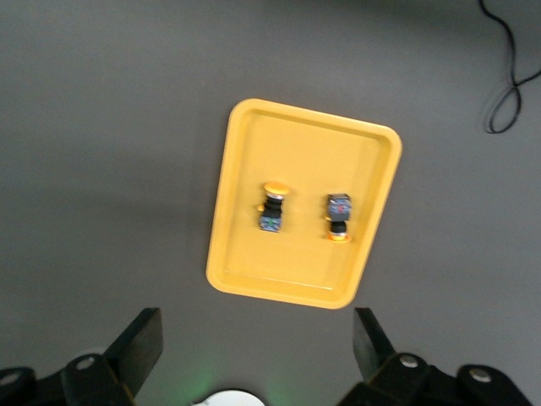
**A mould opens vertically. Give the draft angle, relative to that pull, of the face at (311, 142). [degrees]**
90 degrees

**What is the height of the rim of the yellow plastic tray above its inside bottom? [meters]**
0.028 metres

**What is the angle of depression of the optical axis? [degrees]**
71 degrees

